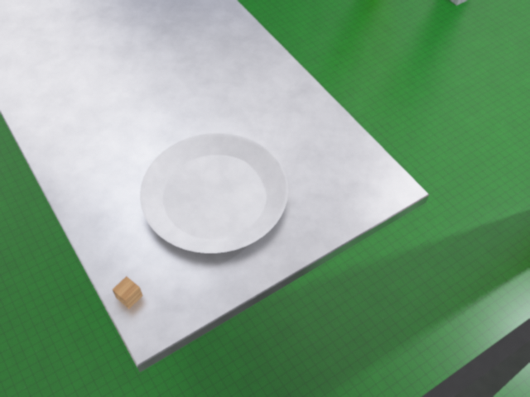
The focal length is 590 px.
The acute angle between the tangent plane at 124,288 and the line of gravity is 90°.
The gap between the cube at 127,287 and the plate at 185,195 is 0.09 metres.
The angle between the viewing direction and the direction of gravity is 35°.
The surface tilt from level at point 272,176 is 28°.
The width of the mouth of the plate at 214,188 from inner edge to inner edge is 0.26 metres.
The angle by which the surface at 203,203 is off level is 0°.
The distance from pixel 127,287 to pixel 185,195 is 0.22 metres.
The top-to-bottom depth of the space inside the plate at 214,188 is 0.02 metres.
